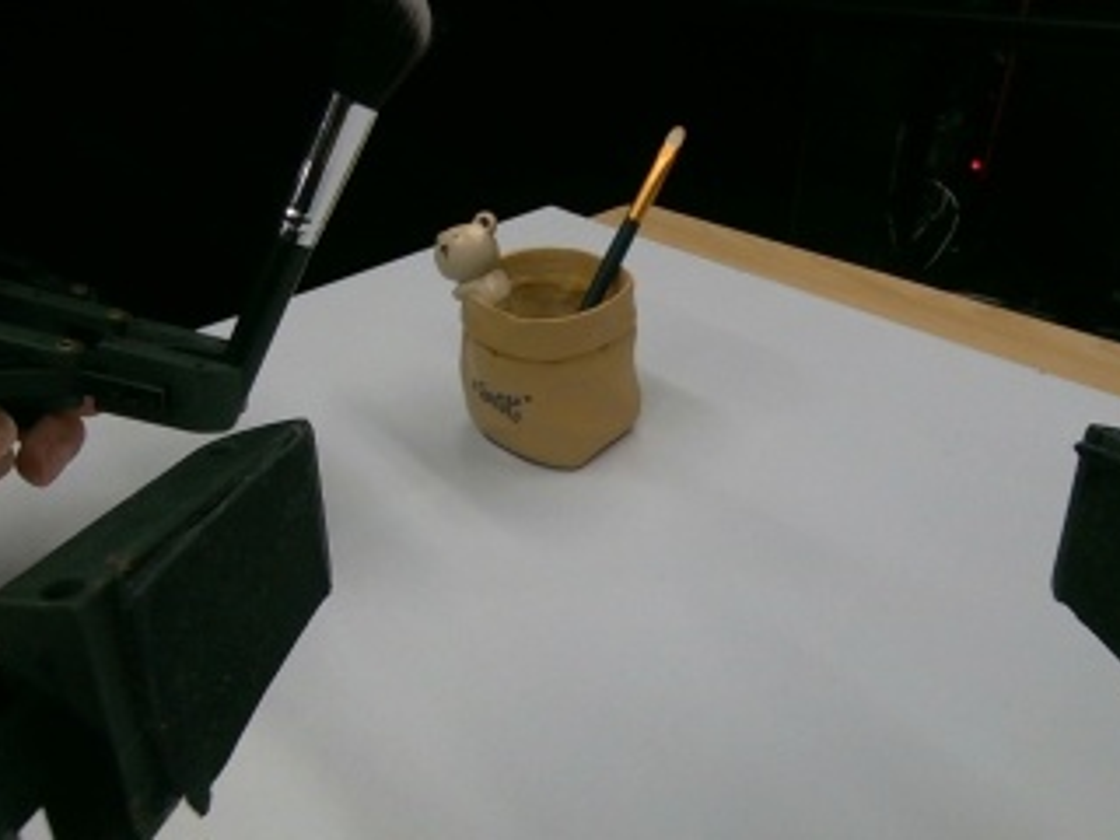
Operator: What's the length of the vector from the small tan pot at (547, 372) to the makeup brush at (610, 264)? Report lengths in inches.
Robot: The small tan pot at (547, 372) and the makeup brush at (610, 264) are 2.2 in apart.
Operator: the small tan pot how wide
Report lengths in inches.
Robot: The small tan pot is roughly 2.9 in across.
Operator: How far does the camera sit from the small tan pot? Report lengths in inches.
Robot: The small tan pot sits 12.4 in from the camera.
